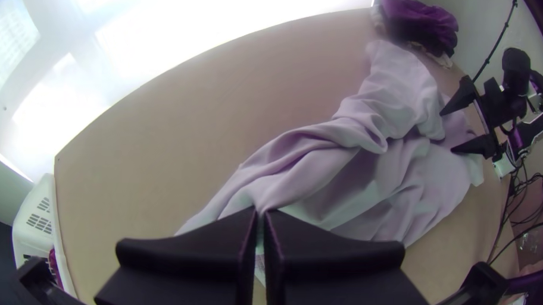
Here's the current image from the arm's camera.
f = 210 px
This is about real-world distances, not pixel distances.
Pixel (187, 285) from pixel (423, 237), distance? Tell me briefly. Roughly 330mm in a straight line.
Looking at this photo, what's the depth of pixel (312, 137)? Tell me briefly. 154mm or so.
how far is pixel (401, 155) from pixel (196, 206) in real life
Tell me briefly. Around 296mm.
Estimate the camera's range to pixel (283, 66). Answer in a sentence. Its depth is about 387mm.
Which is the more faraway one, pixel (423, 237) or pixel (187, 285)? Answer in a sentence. I think pixel (423, 237).
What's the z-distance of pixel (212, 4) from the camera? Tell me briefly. Approximately 491mm.
